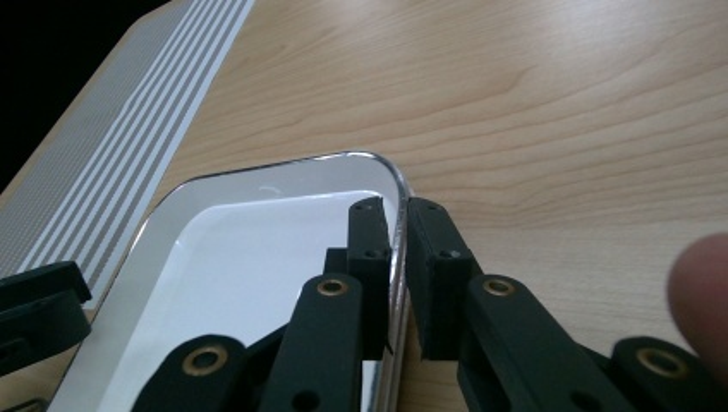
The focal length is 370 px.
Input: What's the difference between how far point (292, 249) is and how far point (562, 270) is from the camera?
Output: The offset in depth of point (292, 249) relative to point (562, 270) is 5.5cm.
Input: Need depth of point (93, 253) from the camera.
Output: From the viewpoint of this photo, point (93, 253) is 28.0cm away.
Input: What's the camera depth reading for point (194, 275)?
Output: The camera is separated from point (194, 275) by 19.2cm.
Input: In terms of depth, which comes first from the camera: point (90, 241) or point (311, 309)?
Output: Of point (90, 241) and point (311, 309), the one in front from the camera's view is point (311, 309).
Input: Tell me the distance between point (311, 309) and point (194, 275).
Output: The distance of point (311, 309) from point (194, 275) is about 15.1cm.
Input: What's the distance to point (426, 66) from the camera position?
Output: Point (426, 66) appears at a camera distance of 20.8cm.
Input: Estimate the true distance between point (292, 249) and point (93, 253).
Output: The Euclidean distance from point (292, 249) to point (93, 253) measures 19.9cm.
